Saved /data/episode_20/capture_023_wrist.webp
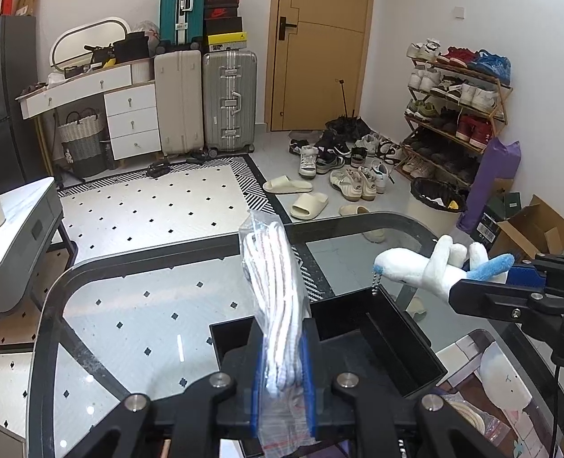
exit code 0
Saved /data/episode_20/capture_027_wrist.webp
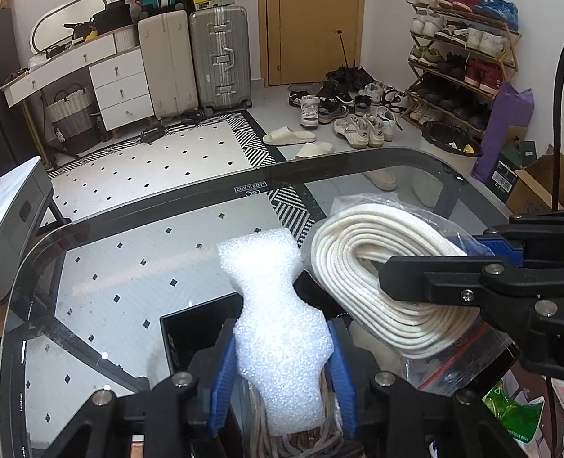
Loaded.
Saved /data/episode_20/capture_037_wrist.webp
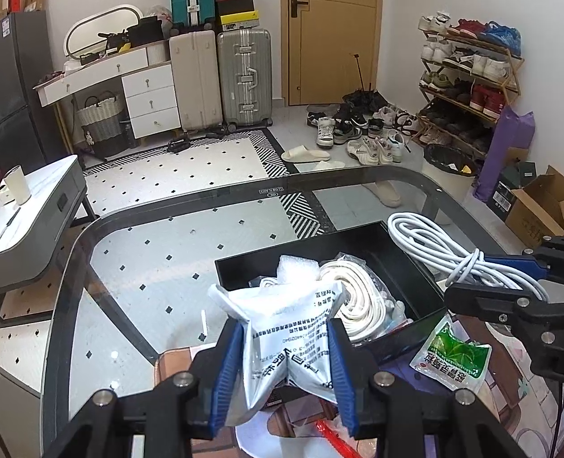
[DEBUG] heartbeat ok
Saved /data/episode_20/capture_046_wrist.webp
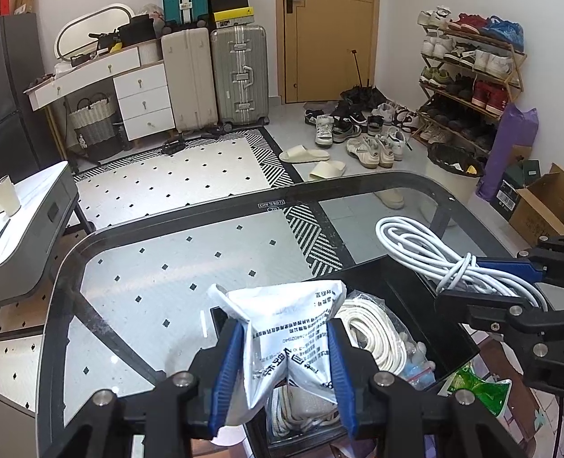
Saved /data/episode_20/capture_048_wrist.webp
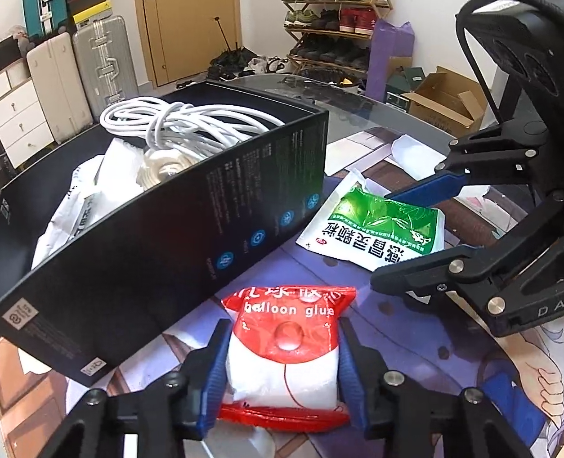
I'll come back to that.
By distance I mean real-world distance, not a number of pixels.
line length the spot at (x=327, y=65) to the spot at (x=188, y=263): 1.8 m
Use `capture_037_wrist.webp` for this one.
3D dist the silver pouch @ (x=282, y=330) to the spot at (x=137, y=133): 2.0 m
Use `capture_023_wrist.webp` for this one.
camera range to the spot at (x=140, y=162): 1.7 m
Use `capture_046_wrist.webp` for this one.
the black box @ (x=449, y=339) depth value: 0.2 m
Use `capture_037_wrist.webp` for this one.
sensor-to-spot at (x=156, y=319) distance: 0.7 m
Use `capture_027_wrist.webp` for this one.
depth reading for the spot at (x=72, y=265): 0.8 m
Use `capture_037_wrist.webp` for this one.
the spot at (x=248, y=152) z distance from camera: 1.6 m
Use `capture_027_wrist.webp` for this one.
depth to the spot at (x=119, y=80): 1.3 m
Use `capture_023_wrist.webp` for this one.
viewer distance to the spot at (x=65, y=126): 1.3 m
